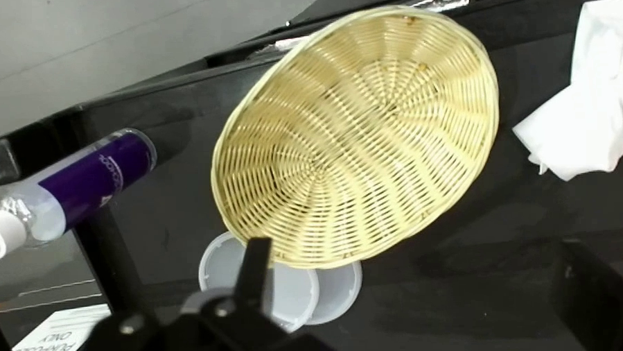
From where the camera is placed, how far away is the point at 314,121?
42.7 centimetres

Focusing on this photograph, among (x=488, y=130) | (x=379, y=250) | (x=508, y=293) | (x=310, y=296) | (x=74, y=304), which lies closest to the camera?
(x=488, y=130)

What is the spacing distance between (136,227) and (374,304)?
0.822 ft

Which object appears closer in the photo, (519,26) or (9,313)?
(519,26)

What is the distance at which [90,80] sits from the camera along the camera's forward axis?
55.91 inches

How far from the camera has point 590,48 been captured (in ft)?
1.179

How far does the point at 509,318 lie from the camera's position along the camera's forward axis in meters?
0.451

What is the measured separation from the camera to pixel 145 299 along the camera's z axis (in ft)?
1.801

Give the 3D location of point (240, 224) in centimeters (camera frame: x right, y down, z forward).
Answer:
(-6.0, 4.1, 42.7)

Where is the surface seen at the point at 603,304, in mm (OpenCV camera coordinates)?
(75, 33, 128)

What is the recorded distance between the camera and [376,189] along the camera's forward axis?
43.4 centimetres

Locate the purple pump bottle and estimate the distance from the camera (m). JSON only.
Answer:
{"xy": [62, 195], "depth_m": 0.364}

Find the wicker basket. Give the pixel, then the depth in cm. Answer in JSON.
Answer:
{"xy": [355, 139], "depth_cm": 42.8}

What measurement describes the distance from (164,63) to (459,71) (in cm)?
111.6

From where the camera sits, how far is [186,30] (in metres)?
1.301

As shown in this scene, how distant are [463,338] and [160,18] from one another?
1128 mm

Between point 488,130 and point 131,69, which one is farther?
point 131,69

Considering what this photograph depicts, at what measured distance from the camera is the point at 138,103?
1.536 feet

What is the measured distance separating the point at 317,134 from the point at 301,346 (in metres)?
0.346
